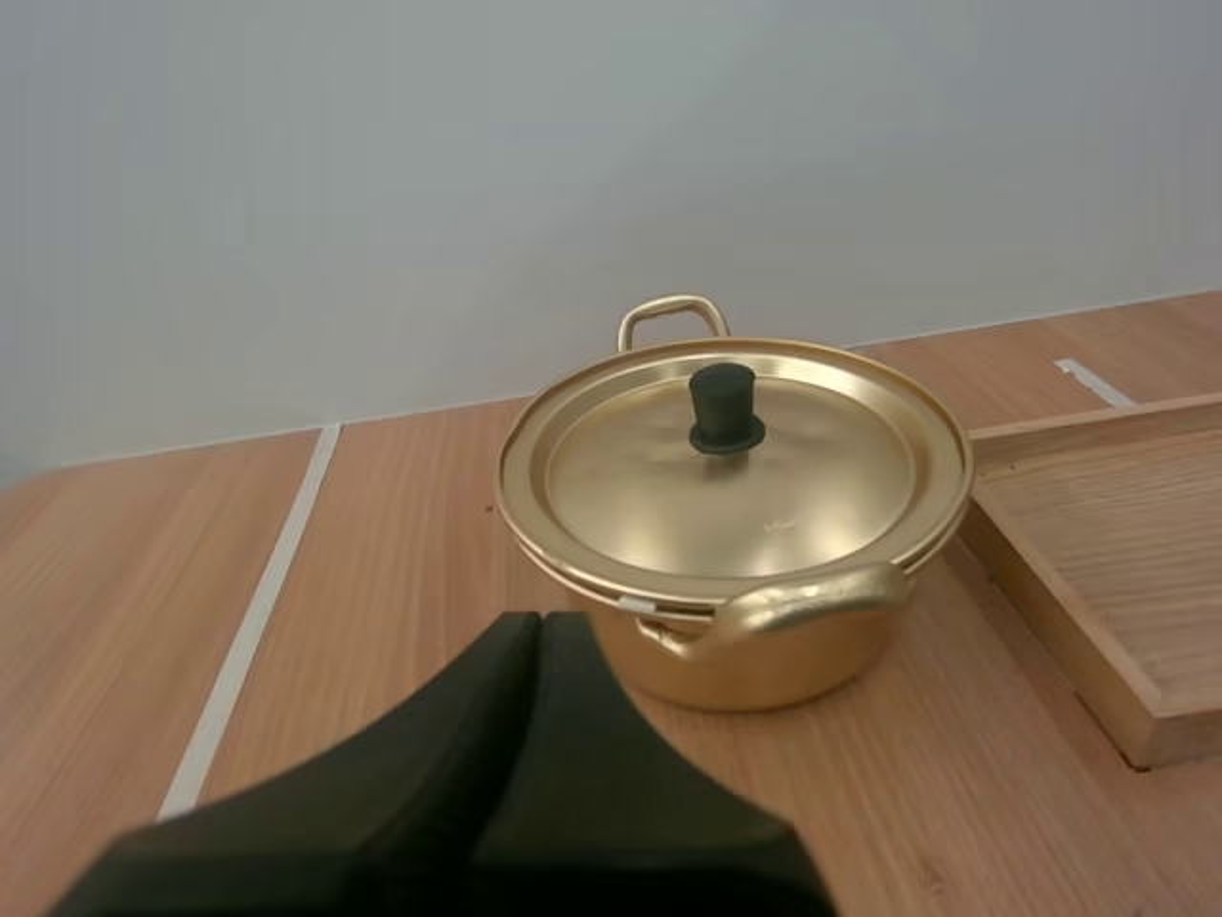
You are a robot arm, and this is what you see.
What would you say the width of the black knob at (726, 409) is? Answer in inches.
0.8 in
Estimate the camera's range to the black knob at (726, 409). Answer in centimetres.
25.7 cm
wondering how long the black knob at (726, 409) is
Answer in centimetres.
3.2 cm
